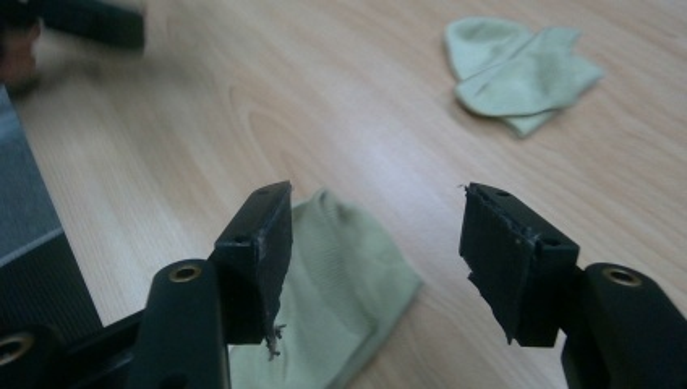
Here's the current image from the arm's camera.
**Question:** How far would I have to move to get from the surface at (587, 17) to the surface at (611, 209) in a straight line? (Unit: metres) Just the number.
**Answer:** 0.170

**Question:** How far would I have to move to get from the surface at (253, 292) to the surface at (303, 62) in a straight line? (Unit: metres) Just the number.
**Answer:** 0.217

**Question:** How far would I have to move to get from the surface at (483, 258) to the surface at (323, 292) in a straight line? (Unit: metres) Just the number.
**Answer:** 0.106

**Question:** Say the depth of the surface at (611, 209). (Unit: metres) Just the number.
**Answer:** 0.198

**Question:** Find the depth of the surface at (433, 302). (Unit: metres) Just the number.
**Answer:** 0.176

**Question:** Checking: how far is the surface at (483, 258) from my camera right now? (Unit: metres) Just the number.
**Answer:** 0.090

